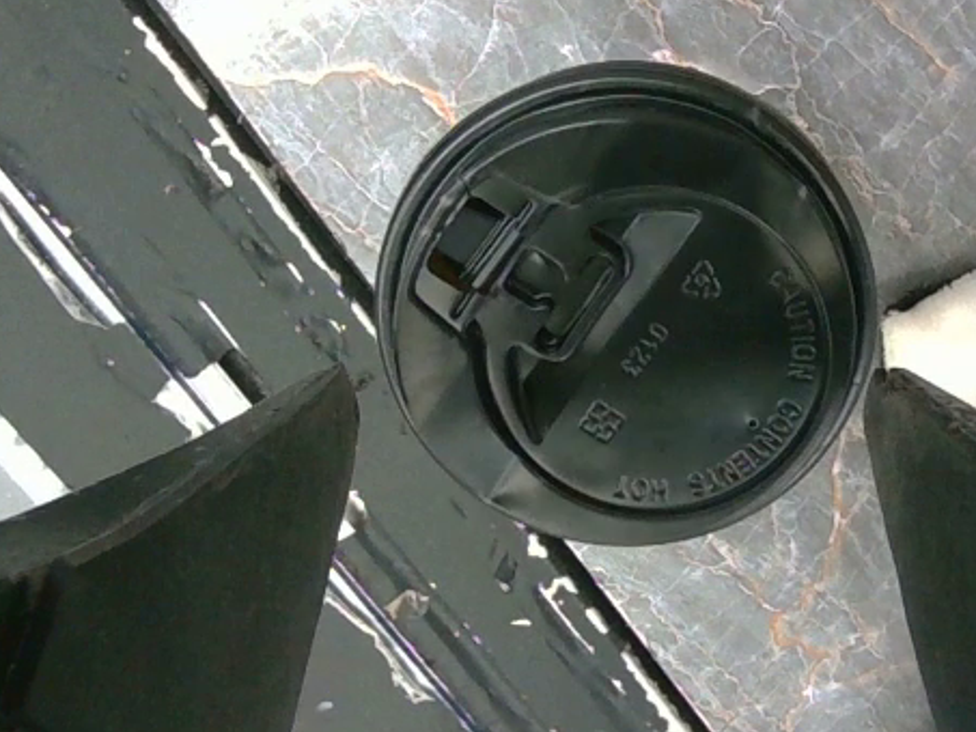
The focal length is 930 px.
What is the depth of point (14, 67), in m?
0.259
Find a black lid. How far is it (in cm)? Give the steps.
Location: (625, 306)
Edges: (394, 382), (856, 228)
Span in pixels = sqrt((856 - 394)^2 + (382 - 228)^2) = 487 px
Physical span: about 8.2 cm
Depth = focal length * physical span / span in pixels = 930 * 8.2 / 487 = 15.7 cm
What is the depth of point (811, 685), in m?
0.316
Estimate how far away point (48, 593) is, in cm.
6.9
